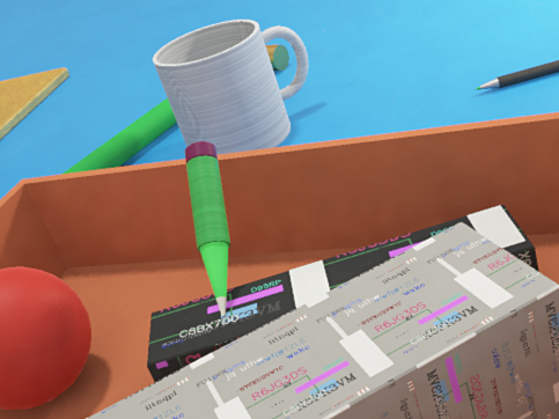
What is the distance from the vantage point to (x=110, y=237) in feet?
1.80

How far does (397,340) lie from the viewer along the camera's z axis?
303 millimetres

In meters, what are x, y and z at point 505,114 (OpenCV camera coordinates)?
(0.169, -0.072, 0.590)

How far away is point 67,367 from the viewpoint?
1.399ft

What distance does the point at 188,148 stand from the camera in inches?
17.36

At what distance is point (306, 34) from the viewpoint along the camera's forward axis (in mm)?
892

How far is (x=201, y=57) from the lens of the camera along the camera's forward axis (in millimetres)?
696

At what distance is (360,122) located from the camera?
65.2 centimetres

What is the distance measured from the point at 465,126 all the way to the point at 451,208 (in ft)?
0.17

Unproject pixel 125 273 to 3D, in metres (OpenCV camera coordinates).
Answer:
(-0.105, 0.044, 0.548)

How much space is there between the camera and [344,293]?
339 mm

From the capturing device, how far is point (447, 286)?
0.32 m

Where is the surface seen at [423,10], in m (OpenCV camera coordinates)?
(0.154, -0.213, 0.844)
